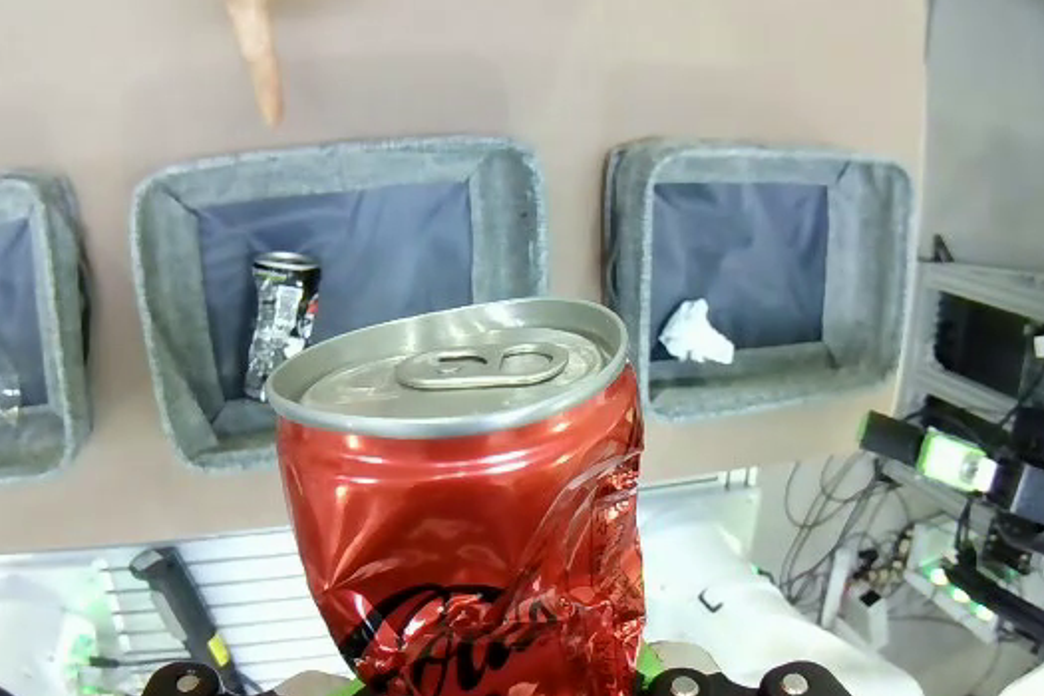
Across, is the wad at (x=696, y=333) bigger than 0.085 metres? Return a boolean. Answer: False
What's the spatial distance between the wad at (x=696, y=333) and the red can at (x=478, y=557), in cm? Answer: Straight line: 56.0 centimetres.
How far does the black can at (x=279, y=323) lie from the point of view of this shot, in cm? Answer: It's 51.2 centimetres away.
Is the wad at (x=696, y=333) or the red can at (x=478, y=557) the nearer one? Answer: The red can sits closer.
